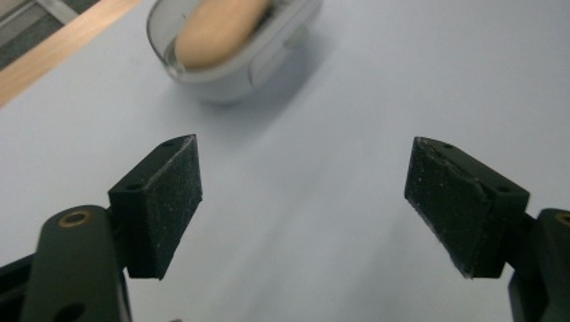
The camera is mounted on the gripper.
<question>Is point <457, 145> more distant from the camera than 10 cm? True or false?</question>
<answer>true</answer>
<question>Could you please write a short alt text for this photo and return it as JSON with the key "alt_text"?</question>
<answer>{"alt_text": "Two black gripper fingers over a pale surface, with a light-coloured container holding a rounded tan object near the top."}</answer>
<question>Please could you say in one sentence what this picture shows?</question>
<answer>The picture shows an open black gripper above a pale surface, with a small greyish container holding a smooth tan object near the top.</answer>
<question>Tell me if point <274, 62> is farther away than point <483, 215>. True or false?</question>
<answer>true</answer>
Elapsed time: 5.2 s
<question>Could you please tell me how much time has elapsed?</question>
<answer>The elapsed time is 5.2 s.</answer>
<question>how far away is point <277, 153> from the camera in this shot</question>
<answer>21.3 cm</answer>
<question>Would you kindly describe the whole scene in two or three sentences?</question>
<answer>A pale, smooth surface fills most of the view, with a black gripper finger on each side of the lower part of the photo. Near the top, a light grey container holds a rounded tan object. A strip of light wood crosses the top left corner, and the picture is slightly blurry.</answer>
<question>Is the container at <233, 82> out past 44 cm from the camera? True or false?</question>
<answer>false</answer>
